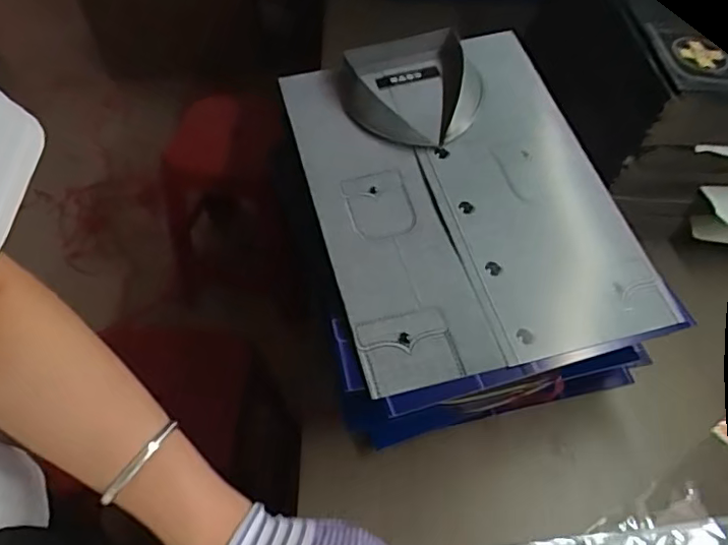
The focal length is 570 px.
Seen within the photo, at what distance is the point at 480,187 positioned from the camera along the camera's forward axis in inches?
21.88

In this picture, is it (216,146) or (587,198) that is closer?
(587,198)

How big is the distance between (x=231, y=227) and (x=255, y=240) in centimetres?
8.7

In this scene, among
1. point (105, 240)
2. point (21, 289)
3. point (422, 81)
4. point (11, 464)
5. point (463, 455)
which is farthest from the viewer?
point (105, 240)

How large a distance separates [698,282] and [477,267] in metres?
0.626

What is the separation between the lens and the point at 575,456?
1.742ft

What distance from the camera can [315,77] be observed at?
627 mm

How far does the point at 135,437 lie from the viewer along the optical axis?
0.350 meters

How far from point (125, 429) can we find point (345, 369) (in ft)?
0.580

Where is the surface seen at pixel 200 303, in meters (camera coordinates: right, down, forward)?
(-0.445, 0.085, 1.546)

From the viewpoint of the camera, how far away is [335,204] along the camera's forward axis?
21.54 inches

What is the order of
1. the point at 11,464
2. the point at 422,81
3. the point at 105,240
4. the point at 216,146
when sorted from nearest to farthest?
the point at 11,464, the point at 422,81, the point at 216,146, the point at 105,240

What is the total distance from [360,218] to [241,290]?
40.45 inches

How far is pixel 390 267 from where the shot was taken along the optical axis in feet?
1.703

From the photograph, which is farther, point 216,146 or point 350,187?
point 216,146

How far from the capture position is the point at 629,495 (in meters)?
0.510

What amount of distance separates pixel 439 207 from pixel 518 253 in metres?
0.087

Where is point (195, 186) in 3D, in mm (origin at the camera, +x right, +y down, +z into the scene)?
(-412, -210, 1386)

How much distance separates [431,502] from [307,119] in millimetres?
401

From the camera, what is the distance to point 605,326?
0.488 m

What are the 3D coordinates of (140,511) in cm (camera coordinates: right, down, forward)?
(-13.1, 14.0, 33.2)

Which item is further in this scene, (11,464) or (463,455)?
(463,455)

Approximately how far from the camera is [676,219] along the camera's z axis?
2.280ft
